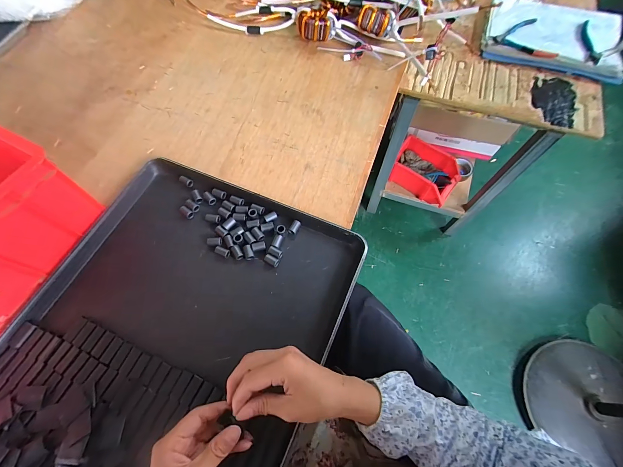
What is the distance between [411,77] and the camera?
678mm

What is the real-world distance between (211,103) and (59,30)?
1.571 ft

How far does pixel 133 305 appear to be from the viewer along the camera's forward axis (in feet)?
1.32

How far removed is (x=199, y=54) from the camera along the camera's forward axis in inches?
25.17

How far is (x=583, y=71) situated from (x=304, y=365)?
2.921ft

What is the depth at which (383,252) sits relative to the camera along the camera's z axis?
1234 millimetres

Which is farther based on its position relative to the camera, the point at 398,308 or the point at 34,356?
the point at 398,308

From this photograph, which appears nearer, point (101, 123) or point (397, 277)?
point (101, 123)

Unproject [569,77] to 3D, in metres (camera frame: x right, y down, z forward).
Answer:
(0.606, -0.366, 0.667)

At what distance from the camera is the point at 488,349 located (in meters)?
1.11

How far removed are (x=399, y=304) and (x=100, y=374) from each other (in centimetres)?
101.7

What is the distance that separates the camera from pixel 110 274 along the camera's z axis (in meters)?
0.42

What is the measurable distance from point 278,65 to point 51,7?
1.944ft

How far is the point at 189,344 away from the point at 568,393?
136.4 centimetres

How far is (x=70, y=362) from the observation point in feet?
1.20

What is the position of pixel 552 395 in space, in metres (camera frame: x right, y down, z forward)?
(0.885, 0.595, 1.044)

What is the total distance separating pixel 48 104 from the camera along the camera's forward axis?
588 mm

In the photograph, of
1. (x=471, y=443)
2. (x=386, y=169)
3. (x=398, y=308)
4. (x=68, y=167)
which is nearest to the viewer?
(x=471, y=443)

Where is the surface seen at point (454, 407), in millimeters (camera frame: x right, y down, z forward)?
(168, 204, 333)

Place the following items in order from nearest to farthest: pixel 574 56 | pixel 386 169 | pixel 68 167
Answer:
pixel 68 167, pixel 574 56, pixel 386 169

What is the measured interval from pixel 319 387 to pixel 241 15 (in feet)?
2.61

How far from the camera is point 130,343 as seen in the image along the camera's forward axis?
1.239 ft
